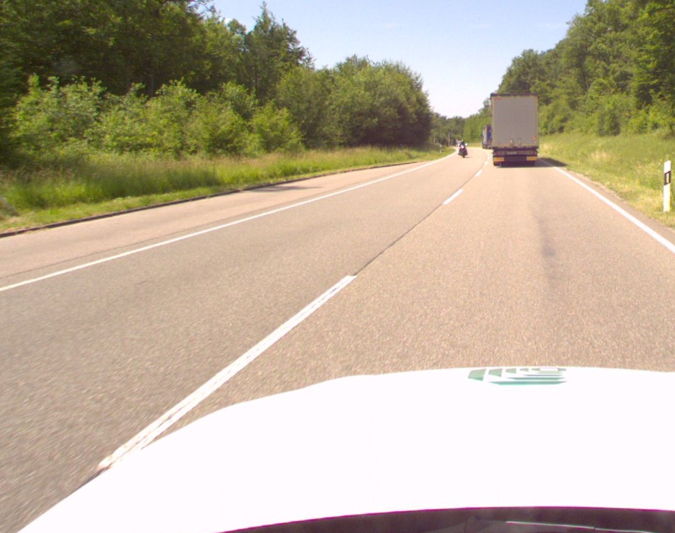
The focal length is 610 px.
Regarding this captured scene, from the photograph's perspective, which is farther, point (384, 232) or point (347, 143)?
point (347, 143)

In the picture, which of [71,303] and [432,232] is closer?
[71,303]

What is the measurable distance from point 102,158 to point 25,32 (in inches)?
586

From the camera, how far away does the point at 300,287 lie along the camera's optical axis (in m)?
7.02

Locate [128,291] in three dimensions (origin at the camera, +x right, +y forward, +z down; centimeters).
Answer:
(-205, 747, 19)

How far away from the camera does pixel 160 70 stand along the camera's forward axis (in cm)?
5158

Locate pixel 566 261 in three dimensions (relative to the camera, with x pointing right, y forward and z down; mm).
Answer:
(2793, 7204, 13)

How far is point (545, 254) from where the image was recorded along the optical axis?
7.72 metres

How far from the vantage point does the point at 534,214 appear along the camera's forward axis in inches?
465

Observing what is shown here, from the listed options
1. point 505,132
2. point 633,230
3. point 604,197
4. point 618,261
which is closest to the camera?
point 618,261

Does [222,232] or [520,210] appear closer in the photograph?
[222,232]

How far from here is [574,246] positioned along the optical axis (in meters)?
8.13

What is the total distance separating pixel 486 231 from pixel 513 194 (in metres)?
6.97

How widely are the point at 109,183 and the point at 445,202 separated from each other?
36.9ft

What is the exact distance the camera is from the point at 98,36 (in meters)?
42.9

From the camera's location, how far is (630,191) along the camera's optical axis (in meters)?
15.1

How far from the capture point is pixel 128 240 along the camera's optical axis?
37.9ft

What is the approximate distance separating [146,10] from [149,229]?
115 ft

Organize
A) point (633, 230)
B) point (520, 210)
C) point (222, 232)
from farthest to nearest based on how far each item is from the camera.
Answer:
1. point (520, 210)
2. point (222, 232)
3. point (633, 230)

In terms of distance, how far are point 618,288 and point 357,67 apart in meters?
67.2

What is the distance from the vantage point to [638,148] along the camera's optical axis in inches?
1338

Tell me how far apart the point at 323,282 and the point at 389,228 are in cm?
399

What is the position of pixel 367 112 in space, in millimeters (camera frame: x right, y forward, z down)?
(2661, 53867, -13172)
